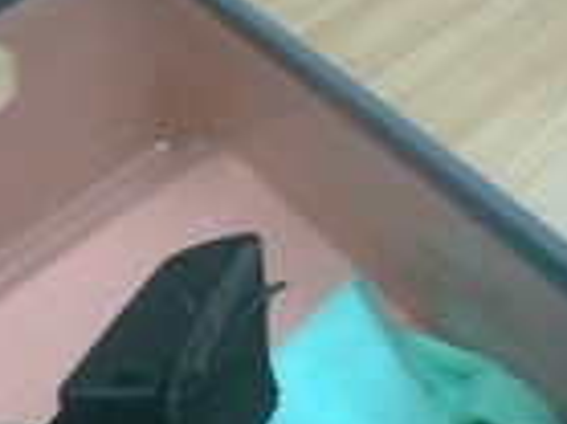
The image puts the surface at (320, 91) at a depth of 0.239 m.
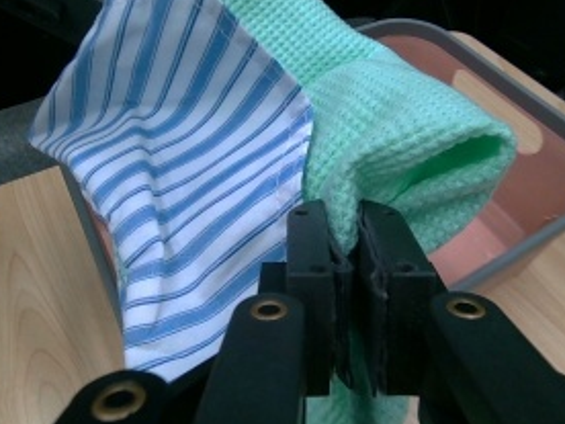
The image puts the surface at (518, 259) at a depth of 0.210 m.
